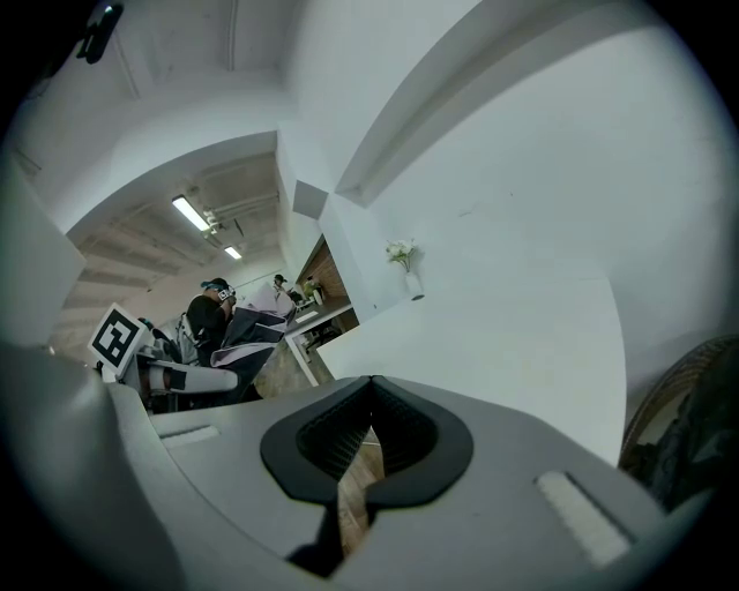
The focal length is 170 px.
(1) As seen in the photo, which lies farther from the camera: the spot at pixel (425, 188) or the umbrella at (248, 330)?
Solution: The spot at pixel (425, 188).
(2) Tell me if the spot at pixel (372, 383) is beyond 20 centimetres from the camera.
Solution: No.
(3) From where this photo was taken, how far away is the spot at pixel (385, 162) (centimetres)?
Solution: 72.5 centimetres.
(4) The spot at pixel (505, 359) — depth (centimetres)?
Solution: 25.3 centimetres.
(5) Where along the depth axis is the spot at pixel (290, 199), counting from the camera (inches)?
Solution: 45.3 inches.
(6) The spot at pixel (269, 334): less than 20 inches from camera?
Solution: Yes.
